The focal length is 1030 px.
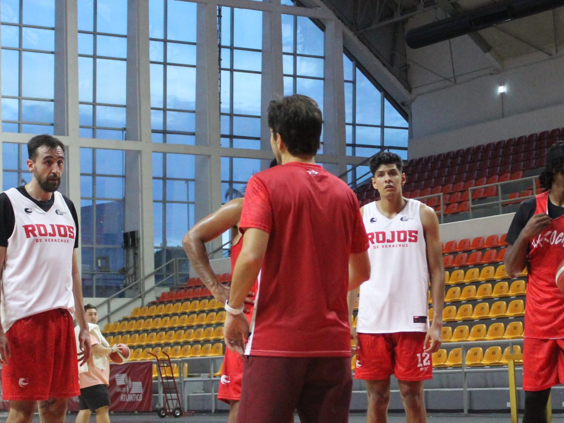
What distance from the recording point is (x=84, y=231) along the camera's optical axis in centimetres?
2762

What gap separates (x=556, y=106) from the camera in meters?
26.9

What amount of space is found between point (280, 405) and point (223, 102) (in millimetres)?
26705

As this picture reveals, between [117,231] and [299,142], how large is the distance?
987 inches

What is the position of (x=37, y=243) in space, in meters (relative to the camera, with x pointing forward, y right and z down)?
(5.25, -1.22, 0.16)

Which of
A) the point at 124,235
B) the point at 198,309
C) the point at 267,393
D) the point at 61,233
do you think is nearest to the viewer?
the point at 267,393

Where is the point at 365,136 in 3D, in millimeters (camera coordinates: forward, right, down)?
(31405, 2540, -2254)

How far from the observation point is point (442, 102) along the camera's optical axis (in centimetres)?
3039

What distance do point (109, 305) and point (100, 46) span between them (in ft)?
23.0

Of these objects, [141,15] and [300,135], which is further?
[141,15]

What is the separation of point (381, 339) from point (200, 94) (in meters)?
23.8

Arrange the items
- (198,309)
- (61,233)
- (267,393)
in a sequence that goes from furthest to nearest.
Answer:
(198,309) → (61,233) → (267,393)

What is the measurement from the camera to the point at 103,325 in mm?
27202

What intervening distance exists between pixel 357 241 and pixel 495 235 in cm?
1795

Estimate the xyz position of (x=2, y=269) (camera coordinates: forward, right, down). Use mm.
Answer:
(5208, -1380, 287)

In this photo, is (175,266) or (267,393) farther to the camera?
(175,266)

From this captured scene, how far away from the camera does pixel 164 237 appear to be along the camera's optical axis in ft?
94.9

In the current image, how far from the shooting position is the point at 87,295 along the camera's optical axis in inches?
1128

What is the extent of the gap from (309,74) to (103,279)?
8.42m

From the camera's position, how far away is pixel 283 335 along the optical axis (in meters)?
3.57

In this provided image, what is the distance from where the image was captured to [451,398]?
16.3 metres

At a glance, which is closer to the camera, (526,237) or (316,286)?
(316,286)

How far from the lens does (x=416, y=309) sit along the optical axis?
5763 mm
